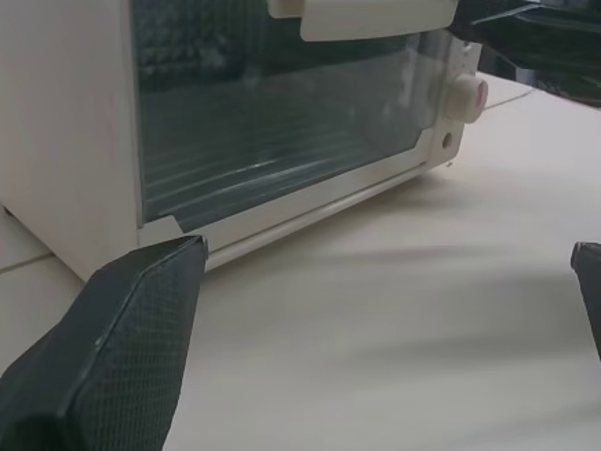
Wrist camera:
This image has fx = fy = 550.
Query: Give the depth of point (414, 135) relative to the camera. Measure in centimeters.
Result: 37.1cm.
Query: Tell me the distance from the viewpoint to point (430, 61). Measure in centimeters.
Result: 34.5cm.
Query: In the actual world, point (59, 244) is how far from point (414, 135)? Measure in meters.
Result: 0.229m.
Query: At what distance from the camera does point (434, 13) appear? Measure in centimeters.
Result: 27.2cm.
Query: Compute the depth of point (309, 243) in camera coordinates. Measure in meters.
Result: 0.337m.
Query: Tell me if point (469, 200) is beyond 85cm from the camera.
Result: No.
